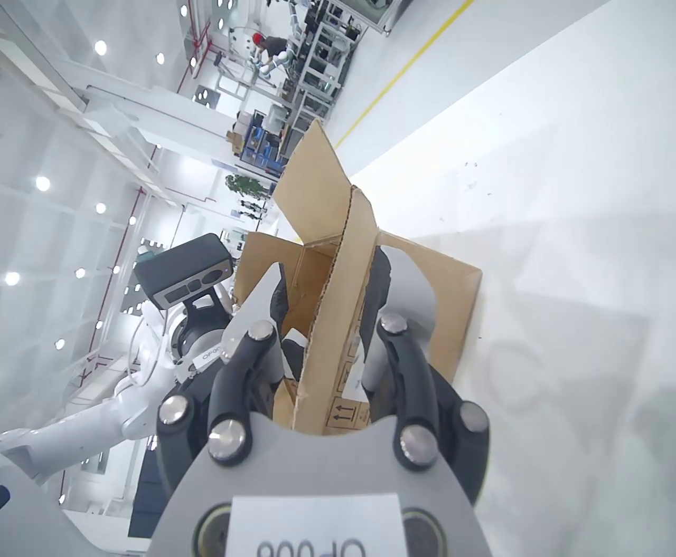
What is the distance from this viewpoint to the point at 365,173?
2.517ft

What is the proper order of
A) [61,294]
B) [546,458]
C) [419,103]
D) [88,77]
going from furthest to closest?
[61,294] → [88,77] → [419,103] → [546,458]

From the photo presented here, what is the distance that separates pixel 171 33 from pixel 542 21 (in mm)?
6812

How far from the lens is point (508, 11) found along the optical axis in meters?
1.19

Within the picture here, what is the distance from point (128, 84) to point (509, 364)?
5.90 meters

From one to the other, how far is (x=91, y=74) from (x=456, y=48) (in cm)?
512.2

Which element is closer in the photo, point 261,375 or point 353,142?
point 261,375

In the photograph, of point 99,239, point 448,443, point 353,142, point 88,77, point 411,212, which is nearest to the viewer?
point 448,443

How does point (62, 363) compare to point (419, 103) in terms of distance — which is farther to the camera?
point (62, 363)

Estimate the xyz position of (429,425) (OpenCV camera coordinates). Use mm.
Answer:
(25, 39, 61)

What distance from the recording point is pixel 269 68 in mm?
4228

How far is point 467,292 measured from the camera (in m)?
0.29

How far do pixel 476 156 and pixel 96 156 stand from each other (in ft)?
22.00

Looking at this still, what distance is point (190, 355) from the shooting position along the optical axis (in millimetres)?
225

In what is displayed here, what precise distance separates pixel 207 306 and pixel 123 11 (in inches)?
246.50

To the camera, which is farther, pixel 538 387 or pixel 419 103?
pixel 419 103

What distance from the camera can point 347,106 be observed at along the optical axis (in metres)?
3.82

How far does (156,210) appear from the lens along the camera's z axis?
20.969ft

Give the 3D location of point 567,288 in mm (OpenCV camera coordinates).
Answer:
(219, 18, 218)

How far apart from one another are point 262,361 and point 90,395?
26.465ft

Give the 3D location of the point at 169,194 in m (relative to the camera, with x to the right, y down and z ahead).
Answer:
(-4.006, -1.867, 6.254)

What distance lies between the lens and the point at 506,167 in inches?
12.24

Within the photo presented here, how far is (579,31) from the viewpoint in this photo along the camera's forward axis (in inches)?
9.71
